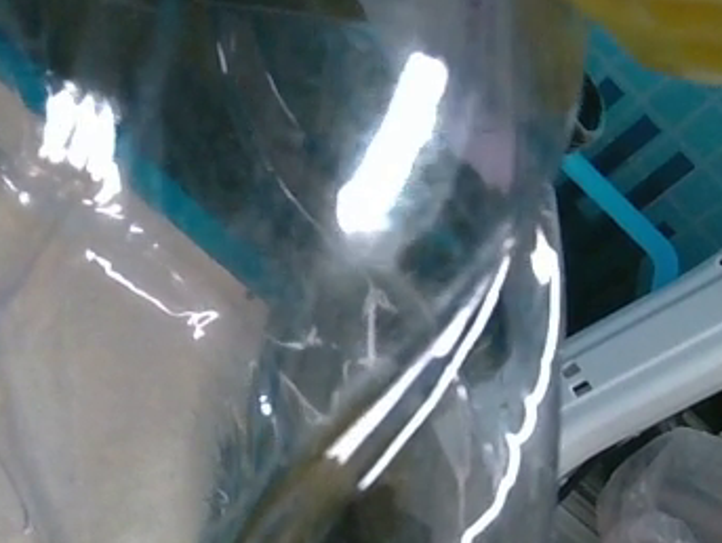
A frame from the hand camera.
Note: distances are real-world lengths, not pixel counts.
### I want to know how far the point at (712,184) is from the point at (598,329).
approx 355 millimeters

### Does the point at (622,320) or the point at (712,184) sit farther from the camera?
The farther one is the point at (712,184).

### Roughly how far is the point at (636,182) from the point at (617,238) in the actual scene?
49 millimeters

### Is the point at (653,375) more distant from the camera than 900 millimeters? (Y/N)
N.

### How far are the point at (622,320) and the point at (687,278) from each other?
Somewhere around 35 millimeters.

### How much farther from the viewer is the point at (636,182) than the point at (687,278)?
Around 315 millimeters deeper.

